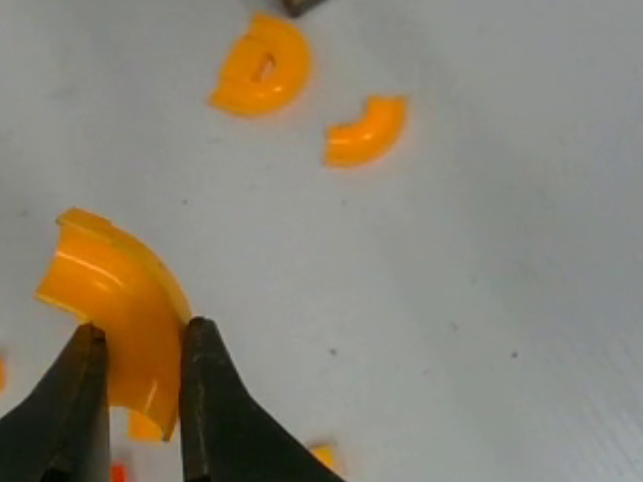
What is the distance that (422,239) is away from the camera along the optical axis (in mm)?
361

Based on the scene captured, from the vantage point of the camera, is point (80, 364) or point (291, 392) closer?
point (80, 364)

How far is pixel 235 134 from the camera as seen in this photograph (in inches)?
15.27

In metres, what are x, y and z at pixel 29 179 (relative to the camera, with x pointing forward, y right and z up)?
(0.400, -0.143, 0.030)

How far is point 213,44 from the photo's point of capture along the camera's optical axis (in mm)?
402

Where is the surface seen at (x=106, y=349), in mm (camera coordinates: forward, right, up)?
(134, -35, -18)

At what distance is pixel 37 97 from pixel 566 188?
25.0 centimetres

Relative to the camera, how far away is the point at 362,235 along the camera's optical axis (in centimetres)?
36.6

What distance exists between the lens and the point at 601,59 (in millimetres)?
370

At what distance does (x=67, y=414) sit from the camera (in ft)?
0.320

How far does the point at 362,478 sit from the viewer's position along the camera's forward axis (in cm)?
34.0

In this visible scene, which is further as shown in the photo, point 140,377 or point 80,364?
point 140,377

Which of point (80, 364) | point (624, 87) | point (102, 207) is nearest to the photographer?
point (80, 364)

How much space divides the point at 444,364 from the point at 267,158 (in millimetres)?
117

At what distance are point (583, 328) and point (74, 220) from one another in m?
0.247

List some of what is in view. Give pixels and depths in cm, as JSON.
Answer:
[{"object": "orange curved lego", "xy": [115, 295], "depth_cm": 14.1}]

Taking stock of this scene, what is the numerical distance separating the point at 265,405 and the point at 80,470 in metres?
0.267

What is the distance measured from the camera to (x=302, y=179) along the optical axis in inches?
14.83
